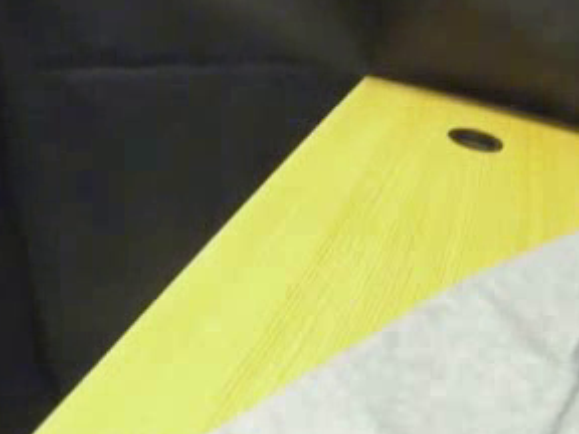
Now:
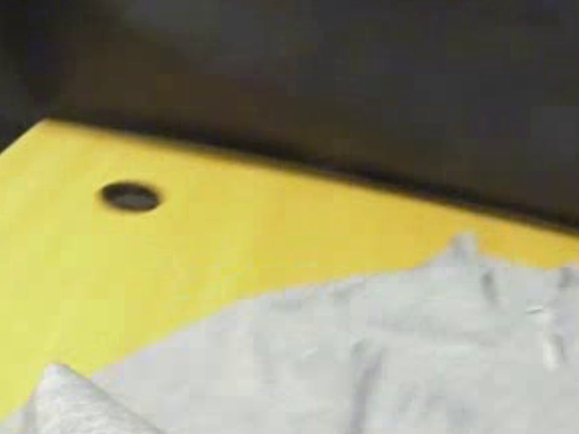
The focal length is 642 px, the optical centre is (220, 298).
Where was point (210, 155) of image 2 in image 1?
[516, 115]
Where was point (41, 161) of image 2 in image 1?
[384, 107]
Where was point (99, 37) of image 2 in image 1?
[440, 4]
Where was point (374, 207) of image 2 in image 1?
out of view
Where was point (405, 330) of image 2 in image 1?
out of view
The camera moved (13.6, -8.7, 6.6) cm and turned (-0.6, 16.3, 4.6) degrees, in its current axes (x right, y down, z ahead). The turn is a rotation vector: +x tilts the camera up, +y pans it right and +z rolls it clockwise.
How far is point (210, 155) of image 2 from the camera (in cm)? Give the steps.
Match in image 1: (516, 115)
Lens distortion: too large to triangulate
Estimated depth ~ 57.8 cm
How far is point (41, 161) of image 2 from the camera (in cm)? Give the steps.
Match in image 1: (384, 107)
Lens distortion: too large to triangulate
Estimated depth ~ 52.7 cm
